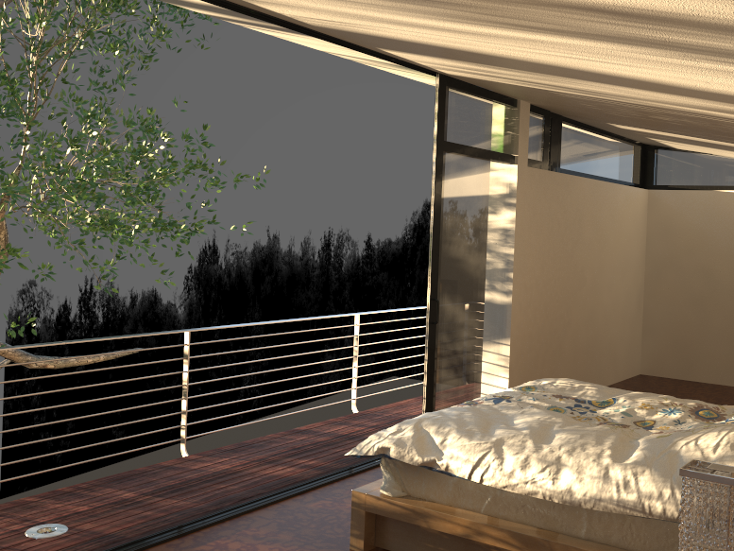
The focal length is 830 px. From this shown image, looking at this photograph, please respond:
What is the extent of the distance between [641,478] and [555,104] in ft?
11.9

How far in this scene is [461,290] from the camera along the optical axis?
580cm

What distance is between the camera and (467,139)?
574 centimetres

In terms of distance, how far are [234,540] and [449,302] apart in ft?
7.60

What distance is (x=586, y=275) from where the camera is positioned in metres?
7.42

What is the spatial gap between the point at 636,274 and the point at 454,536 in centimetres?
555

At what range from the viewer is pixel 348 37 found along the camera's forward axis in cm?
447

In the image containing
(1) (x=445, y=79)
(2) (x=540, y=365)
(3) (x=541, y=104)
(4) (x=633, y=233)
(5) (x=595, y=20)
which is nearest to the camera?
(5) (x=595, y=20)

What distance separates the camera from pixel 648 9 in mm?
2413

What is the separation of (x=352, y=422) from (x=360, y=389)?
3608cm

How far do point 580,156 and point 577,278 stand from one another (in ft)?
3.66

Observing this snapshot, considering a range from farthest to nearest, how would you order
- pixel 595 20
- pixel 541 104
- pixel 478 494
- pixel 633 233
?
1. pixel 633 233
2. pixel 541 104
3. pixel 478 494
4. pixel 595 20

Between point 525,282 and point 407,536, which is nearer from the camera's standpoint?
point 407,536

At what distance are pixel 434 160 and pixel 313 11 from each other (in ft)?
6.04

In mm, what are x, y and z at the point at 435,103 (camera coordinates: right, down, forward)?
(453, -1129, 5427)

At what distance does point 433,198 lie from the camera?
5460 millimetres

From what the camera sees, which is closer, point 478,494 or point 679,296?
point 478,494

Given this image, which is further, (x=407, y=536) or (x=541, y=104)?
(x=541, y=104)

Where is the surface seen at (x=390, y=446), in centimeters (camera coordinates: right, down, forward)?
(11, 75, 371)

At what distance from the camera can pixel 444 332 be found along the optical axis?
5666mm

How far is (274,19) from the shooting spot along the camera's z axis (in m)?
4.25

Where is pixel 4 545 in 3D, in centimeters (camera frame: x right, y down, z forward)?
(-155, 116, 387)

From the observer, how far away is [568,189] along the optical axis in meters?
7.01
